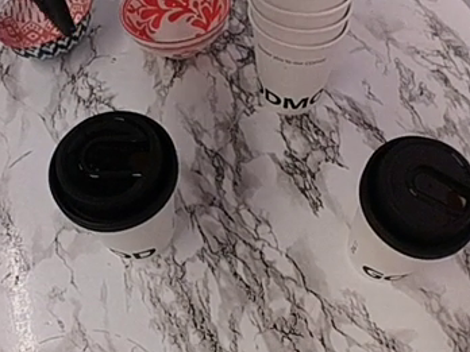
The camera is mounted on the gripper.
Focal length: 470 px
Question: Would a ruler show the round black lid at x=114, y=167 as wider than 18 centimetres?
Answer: No

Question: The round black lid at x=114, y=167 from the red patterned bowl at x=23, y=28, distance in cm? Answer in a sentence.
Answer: From the round black lid at x=114, y=167 to the red patterned bowl at x=23, y=28 it is 32.1 centimetres.

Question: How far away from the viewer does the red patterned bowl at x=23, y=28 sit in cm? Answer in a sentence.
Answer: The photo places the red patterned bowl at x=23, y=28 at a depth of 51.1 centimetres.

